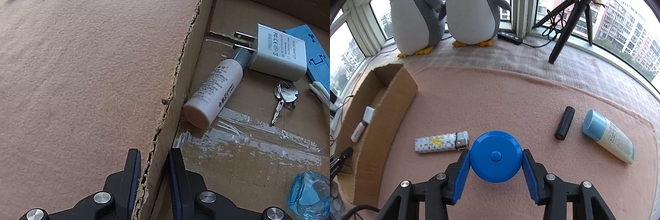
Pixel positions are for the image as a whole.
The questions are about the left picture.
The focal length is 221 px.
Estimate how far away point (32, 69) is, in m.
0.17
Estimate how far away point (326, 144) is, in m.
0.13
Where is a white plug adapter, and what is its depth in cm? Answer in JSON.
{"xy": [278, 51], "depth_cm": 14.8}
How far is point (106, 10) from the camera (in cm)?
20.4
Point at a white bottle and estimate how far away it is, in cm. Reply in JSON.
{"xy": [213, 89], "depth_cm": 13.2}
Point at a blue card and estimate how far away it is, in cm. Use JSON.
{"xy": [321, 64], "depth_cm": 16.3}
